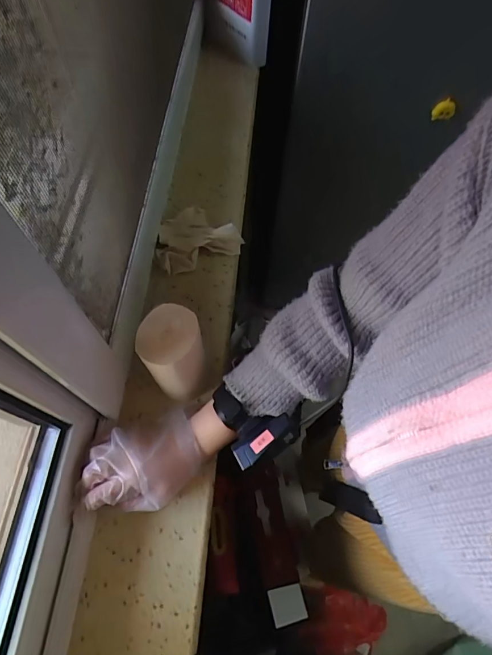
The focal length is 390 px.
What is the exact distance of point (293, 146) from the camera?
1.010 metres

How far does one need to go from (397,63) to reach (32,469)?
120.4 centimetres

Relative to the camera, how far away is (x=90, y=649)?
38.0 cm

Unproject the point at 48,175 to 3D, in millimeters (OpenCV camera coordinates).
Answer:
(-140, -108, 276)

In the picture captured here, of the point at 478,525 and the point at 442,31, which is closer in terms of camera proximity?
the point at 478,525

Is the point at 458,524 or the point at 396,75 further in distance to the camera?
the point at 396,75

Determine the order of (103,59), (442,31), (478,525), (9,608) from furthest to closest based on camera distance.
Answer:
(442,31)
(103,59)
(9,608)
(478,525)

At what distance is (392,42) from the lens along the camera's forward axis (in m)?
0.968

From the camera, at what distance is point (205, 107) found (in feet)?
2.825

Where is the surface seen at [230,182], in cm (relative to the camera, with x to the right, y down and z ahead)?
(-2.7, -24.8, 66.8)

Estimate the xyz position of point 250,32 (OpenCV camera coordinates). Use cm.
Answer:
(1.0, -60.4, 79.9)

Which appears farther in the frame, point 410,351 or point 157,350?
point 157,350

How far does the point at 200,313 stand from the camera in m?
0.542

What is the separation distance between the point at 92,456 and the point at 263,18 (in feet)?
2.812

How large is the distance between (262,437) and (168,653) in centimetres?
23.2

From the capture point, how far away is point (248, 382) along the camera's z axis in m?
0.410

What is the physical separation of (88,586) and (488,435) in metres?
0.410

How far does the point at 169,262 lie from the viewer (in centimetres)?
55.6

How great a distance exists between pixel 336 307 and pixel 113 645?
0.399 metres

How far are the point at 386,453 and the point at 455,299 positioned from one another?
120 mm

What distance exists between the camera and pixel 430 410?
10.39 inches

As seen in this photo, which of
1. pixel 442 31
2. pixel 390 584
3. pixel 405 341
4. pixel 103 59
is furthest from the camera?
pixel 442 31

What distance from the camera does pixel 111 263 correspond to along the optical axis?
0.400m
